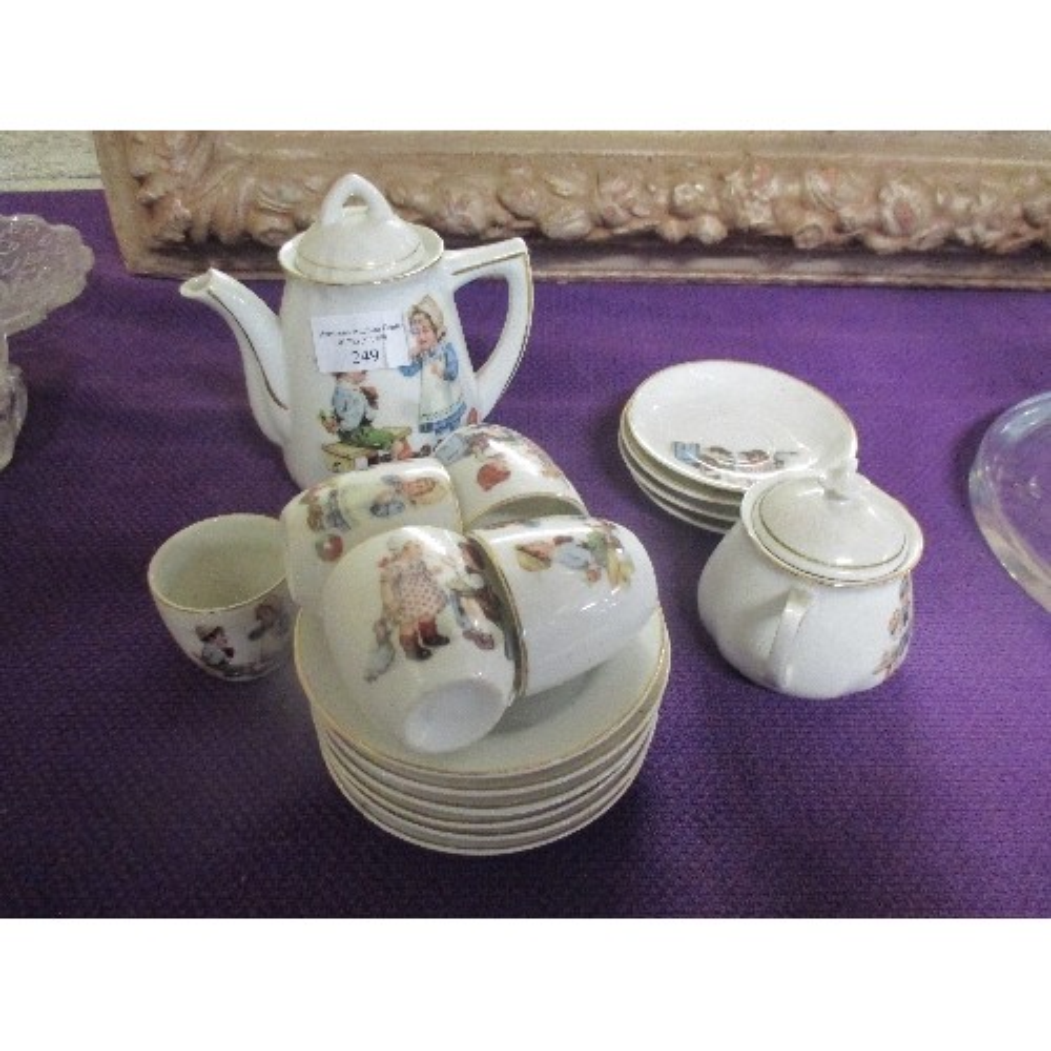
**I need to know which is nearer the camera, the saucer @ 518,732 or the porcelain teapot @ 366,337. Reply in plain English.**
The saucer @ 518,732 and the porcelain teapot @ 366,337 differ in depth, and the closer of them is the saucer.

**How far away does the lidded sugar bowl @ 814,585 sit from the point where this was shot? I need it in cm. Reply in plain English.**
From where the picture was taken, the lidded sugar bowl @ 814,585 is about 46.7 cm away.

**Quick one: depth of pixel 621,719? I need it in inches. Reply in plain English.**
In camera coordinates, pixel 621,719 has a depth of 16.9 in.

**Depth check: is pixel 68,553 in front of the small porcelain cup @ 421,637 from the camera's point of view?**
No.

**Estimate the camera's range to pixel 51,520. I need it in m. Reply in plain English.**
Pixel 51,520 has a depth from the camera of 0.589 m.

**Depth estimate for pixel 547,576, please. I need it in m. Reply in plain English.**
The camera is separated from pixel 547,576 by 0.414 m.

